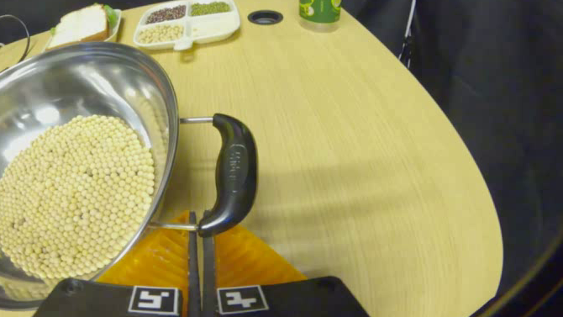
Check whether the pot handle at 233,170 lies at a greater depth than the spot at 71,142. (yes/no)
no
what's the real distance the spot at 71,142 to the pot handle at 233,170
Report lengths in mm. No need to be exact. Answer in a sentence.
The actual distance between the spot at 71,142 and the pot handle at 233,170 is close to 183 mm.
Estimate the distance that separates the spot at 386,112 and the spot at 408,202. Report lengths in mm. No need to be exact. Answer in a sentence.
The spot at 408,202 lies at a distance from the spot at 386,112 of about 103 mm.
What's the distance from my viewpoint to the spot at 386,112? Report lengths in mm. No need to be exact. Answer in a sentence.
The z-distance from the camera to the spot at 386,112 is 253 mm.
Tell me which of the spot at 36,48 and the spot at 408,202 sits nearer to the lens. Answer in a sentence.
Weighing the spot at 36,48 against the spot at 408,202 for camera distance, the nearer is the spot at 408,202.
